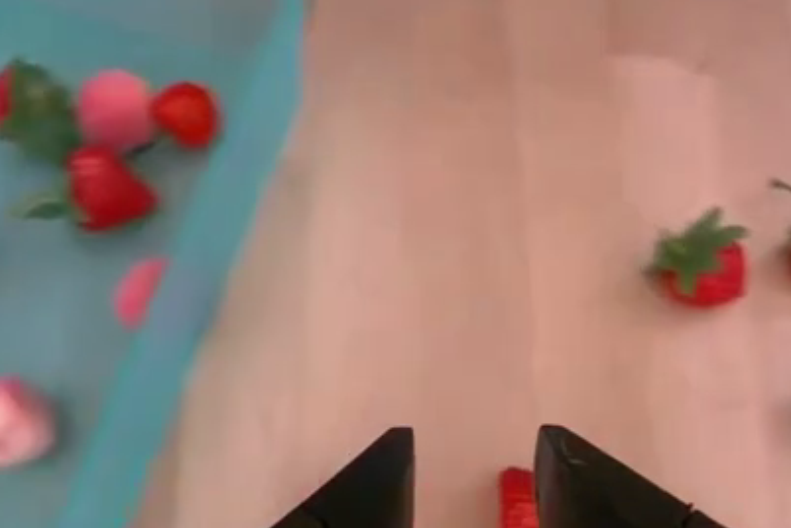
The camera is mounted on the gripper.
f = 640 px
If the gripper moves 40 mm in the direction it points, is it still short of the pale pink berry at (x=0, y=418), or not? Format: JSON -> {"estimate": true}
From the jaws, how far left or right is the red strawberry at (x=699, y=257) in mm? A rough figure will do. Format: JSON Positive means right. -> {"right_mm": 101}
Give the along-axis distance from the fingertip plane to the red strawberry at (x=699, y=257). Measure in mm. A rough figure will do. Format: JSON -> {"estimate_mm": 154}
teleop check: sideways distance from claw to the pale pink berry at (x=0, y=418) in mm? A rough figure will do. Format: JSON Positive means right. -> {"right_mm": -158}
